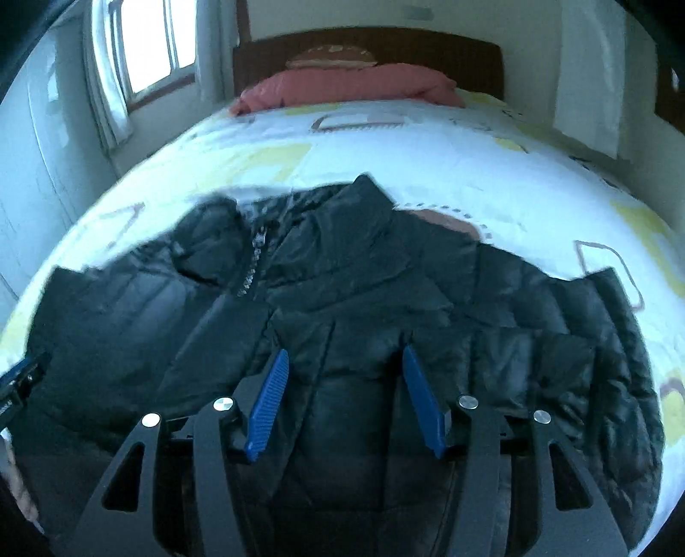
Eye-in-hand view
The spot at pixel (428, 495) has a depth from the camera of 7.4 centimetres.
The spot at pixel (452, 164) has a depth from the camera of 32.6 centimetres.
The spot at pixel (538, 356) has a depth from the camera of 10.8 centimetres.
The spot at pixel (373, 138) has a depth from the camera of 40.9 centimetres.
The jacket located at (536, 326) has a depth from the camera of 12.0 centimetres.
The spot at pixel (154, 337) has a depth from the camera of 12.4 centimetres.
